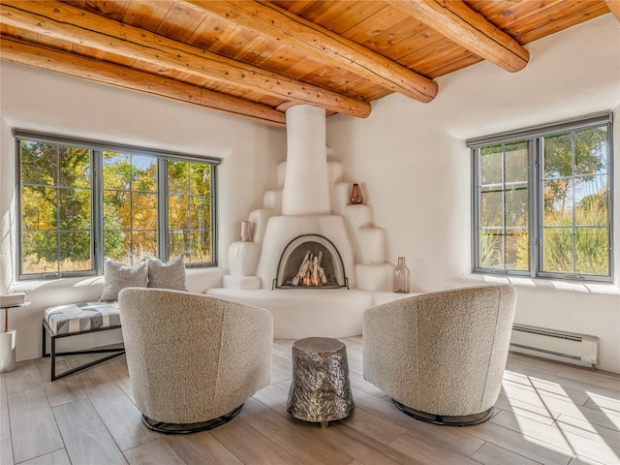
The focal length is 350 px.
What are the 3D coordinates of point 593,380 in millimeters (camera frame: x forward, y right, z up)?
(2664, 2145, -1118)

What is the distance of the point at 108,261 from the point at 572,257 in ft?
14.3

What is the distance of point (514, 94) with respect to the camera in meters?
3.26

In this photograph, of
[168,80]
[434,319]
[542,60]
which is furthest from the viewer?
[168,80]

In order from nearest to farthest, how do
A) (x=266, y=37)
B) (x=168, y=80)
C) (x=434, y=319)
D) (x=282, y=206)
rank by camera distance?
(x=434, y=319), (x=266, y=37), (x=168, y=80), (x=282, y=206)

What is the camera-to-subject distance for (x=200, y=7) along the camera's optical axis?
2.23 m

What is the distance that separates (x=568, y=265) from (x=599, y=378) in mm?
960

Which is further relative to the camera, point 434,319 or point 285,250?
point 285,250

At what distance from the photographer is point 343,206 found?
4.54 m

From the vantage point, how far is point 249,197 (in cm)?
482

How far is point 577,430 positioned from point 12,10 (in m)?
4.34

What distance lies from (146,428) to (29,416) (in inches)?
32.2

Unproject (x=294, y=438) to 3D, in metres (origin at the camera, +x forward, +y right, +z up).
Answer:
(1.93, -0.09, -1.13)

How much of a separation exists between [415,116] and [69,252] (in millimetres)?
3985

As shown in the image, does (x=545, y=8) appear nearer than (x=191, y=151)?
Yes

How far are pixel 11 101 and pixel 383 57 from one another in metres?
3.39

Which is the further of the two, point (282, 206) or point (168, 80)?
point (282, 206)

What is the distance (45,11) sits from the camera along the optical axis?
2396mm

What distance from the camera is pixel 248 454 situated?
1788 millimetres

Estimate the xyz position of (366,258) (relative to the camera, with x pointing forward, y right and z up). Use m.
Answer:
(4.34, 0.70, -0.32)

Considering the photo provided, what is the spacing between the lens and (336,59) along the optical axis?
295cm

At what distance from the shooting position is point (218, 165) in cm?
466

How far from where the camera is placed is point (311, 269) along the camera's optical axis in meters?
4.25
